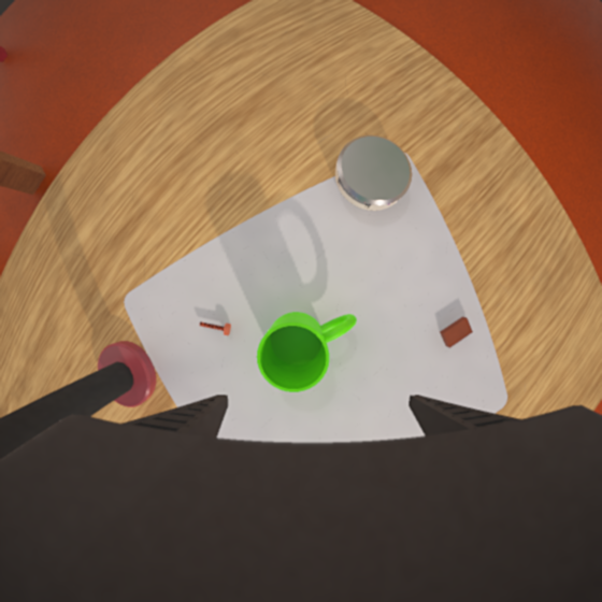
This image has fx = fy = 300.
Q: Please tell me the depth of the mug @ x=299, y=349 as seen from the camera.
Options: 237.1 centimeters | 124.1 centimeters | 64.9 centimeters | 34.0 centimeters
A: 34.0 centimeters
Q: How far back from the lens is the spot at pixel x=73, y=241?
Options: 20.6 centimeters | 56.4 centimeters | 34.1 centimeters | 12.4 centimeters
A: 34.1 centimeters
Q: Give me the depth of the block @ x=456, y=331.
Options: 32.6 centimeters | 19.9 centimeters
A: 32.6 centimeters
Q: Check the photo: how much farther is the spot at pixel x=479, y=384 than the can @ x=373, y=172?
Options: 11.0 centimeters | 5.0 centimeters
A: 5.0 centimeters
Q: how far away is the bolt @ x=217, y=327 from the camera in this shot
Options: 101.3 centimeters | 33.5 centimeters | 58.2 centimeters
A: 33.5 centimeters
